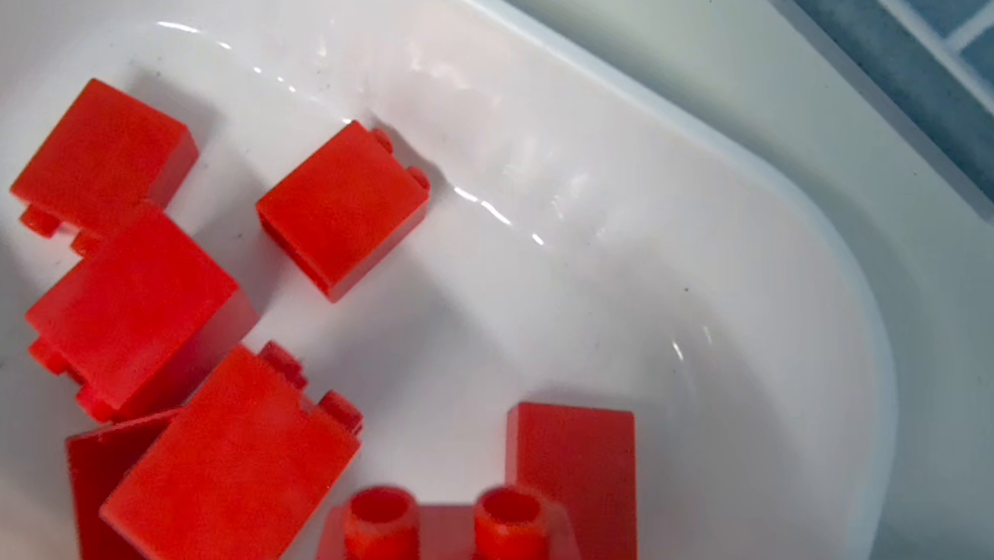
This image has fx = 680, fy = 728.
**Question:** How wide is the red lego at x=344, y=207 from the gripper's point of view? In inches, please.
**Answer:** 1.6 inches.

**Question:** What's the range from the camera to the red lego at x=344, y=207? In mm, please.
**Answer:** 191 millimeters.

